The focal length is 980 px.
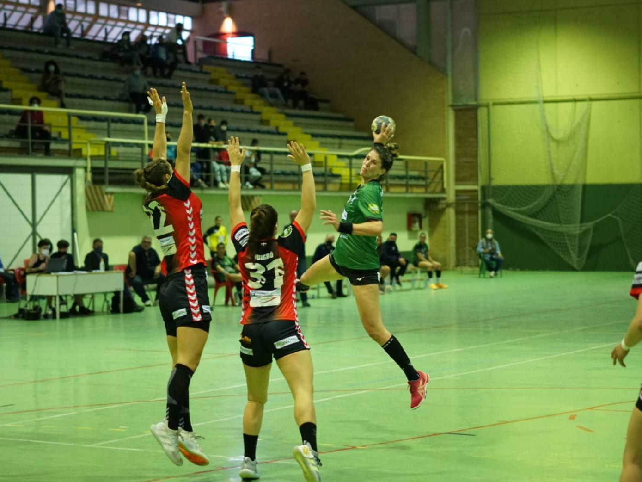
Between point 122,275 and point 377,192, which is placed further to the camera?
point 122,275

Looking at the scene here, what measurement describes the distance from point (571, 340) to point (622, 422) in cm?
595

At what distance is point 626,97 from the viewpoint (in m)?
31.8

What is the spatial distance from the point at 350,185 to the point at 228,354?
17904 mm

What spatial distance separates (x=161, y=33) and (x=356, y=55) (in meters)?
8.11

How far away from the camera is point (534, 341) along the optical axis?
556 inches

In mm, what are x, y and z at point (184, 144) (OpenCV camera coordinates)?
(-997, -706, 7152)

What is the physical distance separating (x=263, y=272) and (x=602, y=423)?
11.9 ft

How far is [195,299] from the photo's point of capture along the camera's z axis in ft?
22.5

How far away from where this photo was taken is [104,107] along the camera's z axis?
28.8m

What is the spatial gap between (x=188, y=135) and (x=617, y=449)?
3.92m

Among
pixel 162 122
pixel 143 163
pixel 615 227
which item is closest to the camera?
pixel 162 122

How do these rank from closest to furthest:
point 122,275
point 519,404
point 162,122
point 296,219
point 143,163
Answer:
point 296,219 → point 162,122 → point 519,404 → point 122,275 → point 143,163

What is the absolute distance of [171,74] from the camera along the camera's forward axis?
3341 centimetres

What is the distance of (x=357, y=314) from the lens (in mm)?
18506

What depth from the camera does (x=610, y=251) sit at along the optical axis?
1261 inches

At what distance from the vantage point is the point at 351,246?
28.6 ft

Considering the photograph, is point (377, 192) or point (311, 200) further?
point (377, 192)

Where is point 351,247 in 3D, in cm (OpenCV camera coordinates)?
(28, 6, 872)

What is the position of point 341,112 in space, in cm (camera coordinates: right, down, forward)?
(80, -492, 3740)

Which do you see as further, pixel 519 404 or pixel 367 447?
pixel 519 404

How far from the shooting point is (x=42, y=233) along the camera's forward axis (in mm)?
23544

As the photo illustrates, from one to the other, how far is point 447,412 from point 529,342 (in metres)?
5.47
